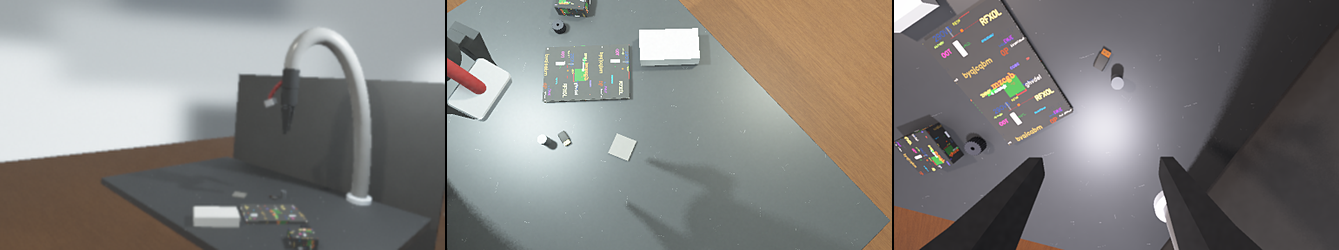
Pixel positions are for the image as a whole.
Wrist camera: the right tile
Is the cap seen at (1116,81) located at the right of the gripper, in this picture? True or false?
True
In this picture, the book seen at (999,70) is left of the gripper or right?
Left
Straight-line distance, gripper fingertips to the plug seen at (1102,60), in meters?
0.254 meters
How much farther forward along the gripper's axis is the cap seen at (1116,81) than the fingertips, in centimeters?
23.2 centimeters
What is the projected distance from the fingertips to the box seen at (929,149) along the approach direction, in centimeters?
22.1 centimeters
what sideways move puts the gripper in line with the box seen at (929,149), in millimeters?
306 millimeters to the left
